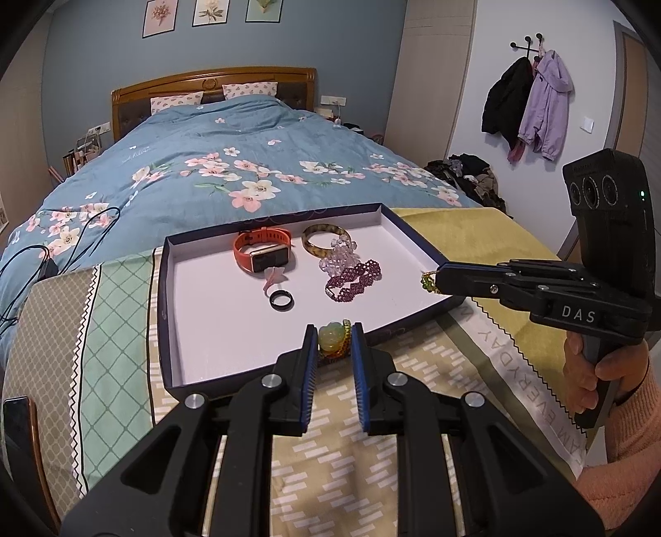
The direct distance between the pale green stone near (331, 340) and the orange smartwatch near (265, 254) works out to 160 millimetres.
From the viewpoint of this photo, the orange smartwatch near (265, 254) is 256 millimetres away.
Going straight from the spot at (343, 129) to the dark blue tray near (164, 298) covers 1425 millimetres.
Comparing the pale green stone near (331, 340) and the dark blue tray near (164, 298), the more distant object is the dark blue tray.
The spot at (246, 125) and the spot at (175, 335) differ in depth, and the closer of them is the spot at (175, 335).
